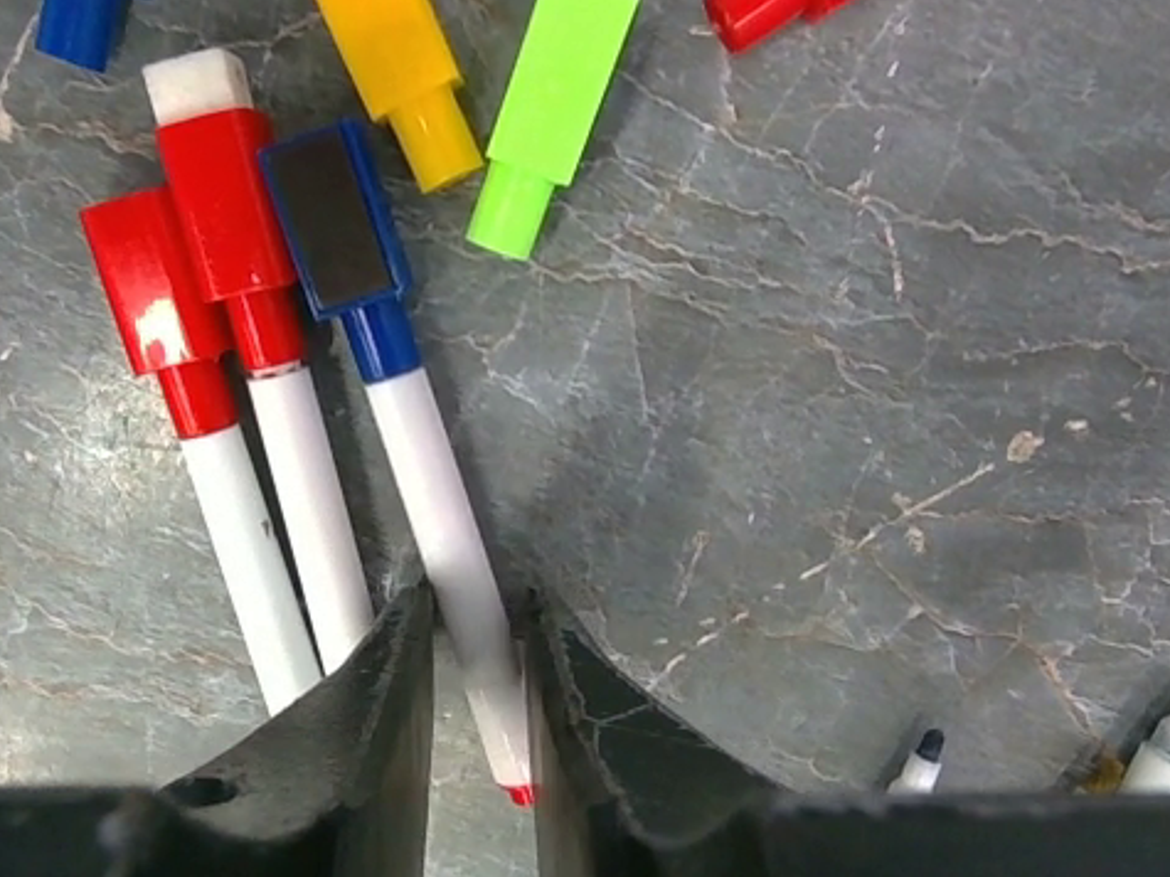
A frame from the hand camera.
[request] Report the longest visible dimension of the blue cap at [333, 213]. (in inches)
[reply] My estimate is 1.3 inches.
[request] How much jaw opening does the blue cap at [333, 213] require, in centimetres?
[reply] Best guess: 1.4 centimetres.
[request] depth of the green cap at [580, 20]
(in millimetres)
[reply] Its depth is about 116 millimetres.
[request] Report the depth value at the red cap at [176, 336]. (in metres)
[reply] The red cap at [176, 336] sits about 0.131 metres away.
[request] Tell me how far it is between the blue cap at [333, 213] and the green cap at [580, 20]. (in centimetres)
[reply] approx 3.9 centimetres
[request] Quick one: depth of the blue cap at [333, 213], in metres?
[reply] The blue cap at [333, 213] sits about 0.125 metres away.
